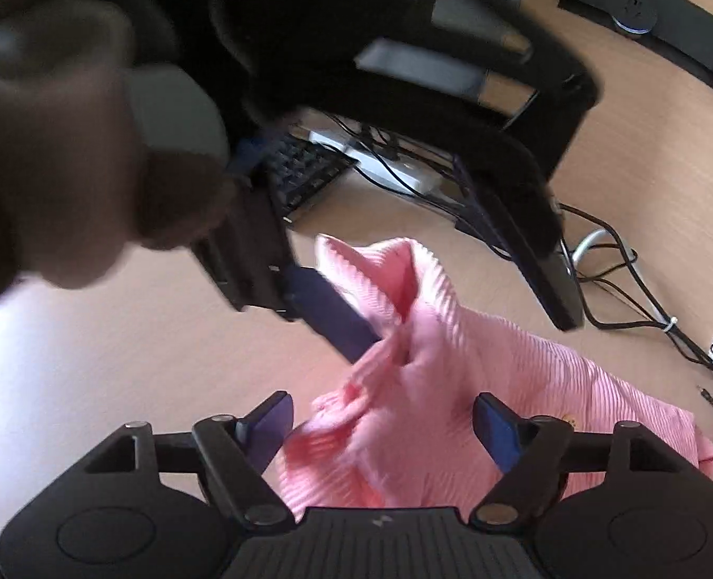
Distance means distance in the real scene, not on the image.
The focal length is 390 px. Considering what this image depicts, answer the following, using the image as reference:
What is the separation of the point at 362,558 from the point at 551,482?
0.129ft

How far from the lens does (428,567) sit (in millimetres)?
45

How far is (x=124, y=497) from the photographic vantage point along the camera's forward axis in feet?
0.18

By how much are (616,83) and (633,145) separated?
0.07 metres

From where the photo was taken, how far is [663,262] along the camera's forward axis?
0.36 metres

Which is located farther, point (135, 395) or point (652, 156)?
point (652, 156)

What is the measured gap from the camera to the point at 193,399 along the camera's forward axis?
0.569 ft

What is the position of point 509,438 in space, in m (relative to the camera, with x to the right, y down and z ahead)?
(0.040, 0.039, 0.094)

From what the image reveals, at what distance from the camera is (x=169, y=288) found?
0.746 ft

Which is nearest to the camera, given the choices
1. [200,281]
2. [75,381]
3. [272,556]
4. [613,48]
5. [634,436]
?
[272,556]

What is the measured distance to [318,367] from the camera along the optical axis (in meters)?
0.20

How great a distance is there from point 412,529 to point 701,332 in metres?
0.50

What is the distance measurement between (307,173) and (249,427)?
1.002 ft

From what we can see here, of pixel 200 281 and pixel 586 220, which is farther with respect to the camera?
pixel 586 220

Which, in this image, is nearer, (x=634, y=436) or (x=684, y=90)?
(x=634, y=436)

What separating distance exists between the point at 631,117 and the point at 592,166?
0.08 meters

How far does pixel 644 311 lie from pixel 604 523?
1.387ft

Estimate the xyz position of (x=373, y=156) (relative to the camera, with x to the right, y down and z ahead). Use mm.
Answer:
(19, -160, 458)

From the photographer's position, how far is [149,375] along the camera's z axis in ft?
0.59

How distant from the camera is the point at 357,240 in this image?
314mm

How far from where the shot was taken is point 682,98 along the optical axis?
0.931 feet

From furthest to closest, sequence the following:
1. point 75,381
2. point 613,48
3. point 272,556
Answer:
point 613,48
point 75,381
point 272,556

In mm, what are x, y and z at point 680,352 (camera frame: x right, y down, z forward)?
(358, 67, 327)
